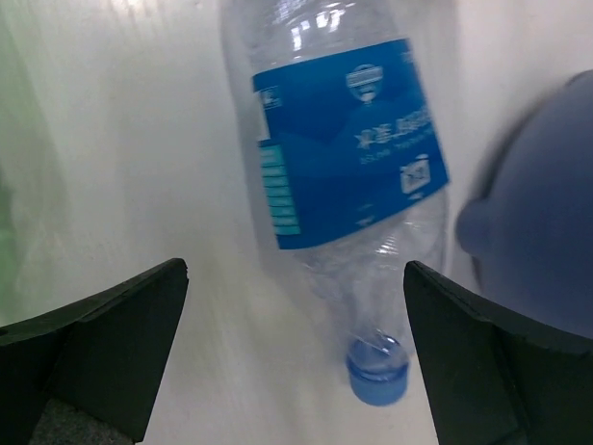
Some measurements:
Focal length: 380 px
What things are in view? A clear bottle with a blue cap, a rounded blue-grey object, something green at the left edge, and two dark gripper fingers.
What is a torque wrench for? It tightens a bolt or nut to a set torque.
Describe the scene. A clear plastic bottle with a blue label and blue cap lies on a pale surface, between two dark gripper fingers. A rounded blue-grey object is at the right, and something green and see-through is at the left edge.
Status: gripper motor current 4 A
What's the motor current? 4 A
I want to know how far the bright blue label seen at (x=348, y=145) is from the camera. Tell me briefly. Looks like 5.1 inches.
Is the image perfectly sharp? No, it's a bit blurry.
